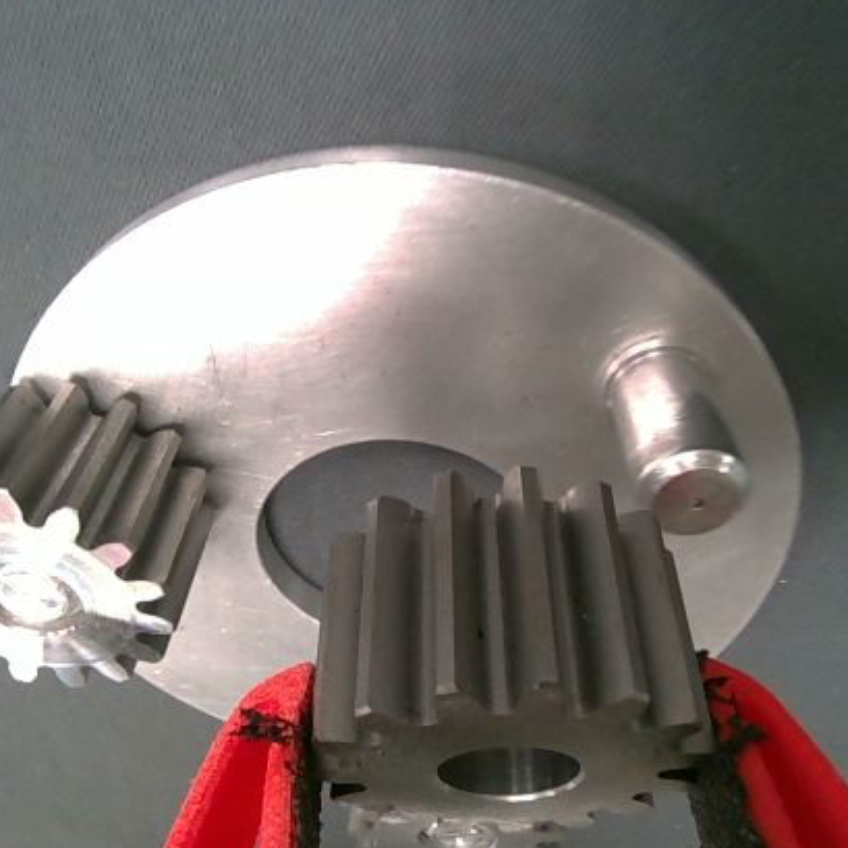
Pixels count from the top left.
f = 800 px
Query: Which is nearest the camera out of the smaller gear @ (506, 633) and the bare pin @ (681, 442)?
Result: The smaller gear is closer.
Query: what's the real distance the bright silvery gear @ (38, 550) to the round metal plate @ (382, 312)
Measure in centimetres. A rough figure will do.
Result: I'd say 6 cm.
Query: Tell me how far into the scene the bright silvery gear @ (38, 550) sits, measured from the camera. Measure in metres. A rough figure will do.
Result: Around 0.11 m.
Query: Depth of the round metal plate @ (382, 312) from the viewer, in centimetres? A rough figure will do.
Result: Somewhere near 11 cm.
